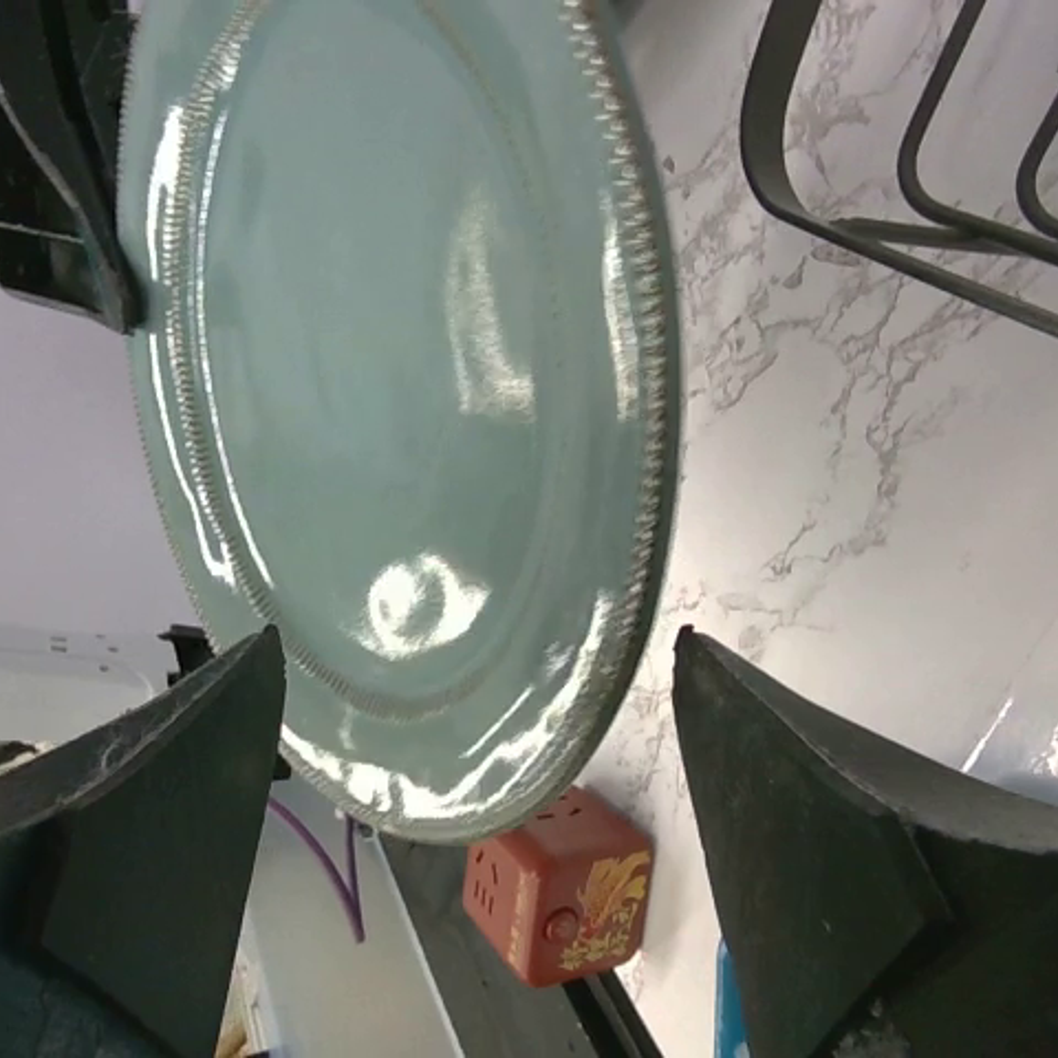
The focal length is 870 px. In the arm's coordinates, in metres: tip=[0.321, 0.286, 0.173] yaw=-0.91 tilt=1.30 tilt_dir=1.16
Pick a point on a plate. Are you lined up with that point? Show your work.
Plate: pixel (408, 358)
Going straight down, the gripper lands at: (535, 651)
Error right in the image ≈ -0.030 m
Error up in the image ≈ 0.061 m
Image right, in the arm's axes = (cos(yaw), sin(yaw)) = (cos(-0.91), sin(-0.91)) = (0.614, -0.790)
Image up, in the arm's axes = (-sin(yaw), cos(yaw)) = (0.790, 0.614)
Move = error right × image right + error up × image up = -0.030 × (0.614, -0.790) + 0.061 × (0.790, 0.614) = (0.030, 0.061) m
New position = tip + move = (0.321, 0.286) + (0.030, 0.061) = (0.351, 0.347) m
Length of the move = √(0.030² + 0.061²) = 0.068 m
Lined up (within 0.02 m)? 0.068 ≥ 0.02, so no
